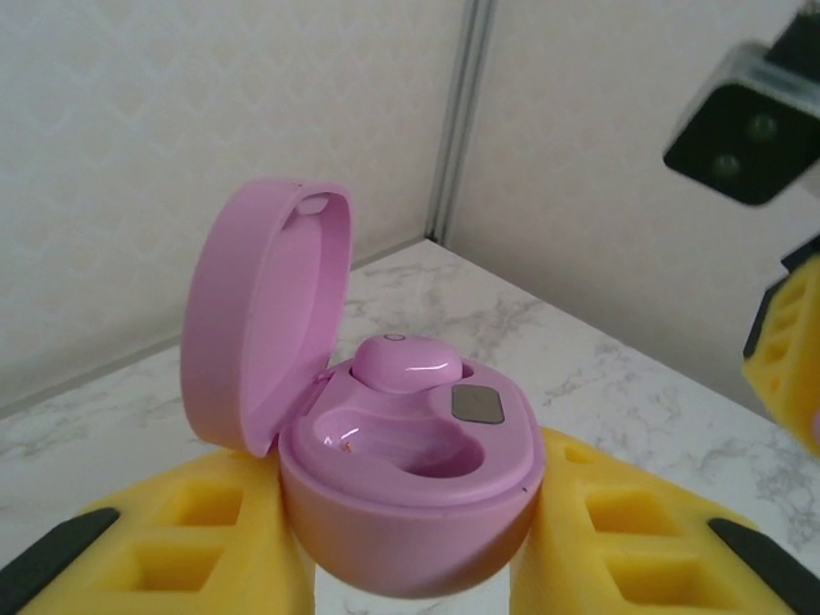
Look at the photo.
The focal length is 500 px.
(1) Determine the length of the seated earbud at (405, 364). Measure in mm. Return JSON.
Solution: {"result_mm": 21}
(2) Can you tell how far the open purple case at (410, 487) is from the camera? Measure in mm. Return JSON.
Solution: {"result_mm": 66}
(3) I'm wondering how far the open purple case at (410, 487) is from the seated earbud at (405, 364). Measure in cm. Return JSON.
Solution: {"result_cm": 3.0}
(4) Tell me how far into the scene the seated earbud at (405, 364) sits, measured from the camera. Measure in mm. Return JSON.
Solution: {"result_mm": 93}
